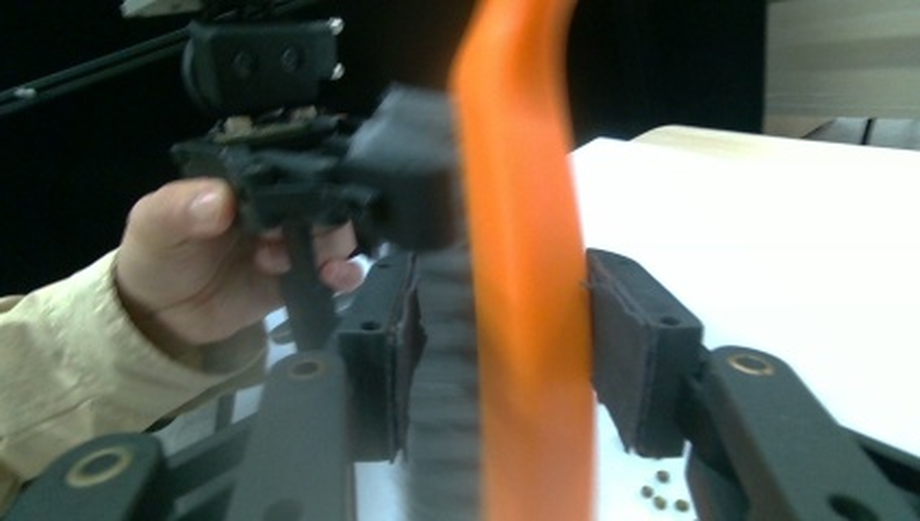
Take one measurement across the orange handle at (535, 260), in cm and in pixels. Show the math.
Actual size ≈ 2.0 cm
Edges: (473, 263), (584, 258)
Size in pixels = √((584 − 473)² + (263 − 258)²) = 111 px
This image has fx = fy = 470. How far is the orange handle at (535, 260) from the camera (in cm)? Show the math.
Depth = focal length × actual size ÷ size in pixels = 470 × 2.0 ÷ 111 = 8.5 cm
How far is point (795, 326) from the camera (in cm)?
25.8
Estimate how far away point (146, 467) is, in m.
0.055
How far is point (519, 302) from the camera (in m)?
0.079
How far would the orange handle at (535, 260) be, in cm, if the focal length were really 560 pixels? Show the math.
Depth = focal length × actual size ÷ size in pixels = 560 × 2.0 ÷ 111 = 10.1 cm
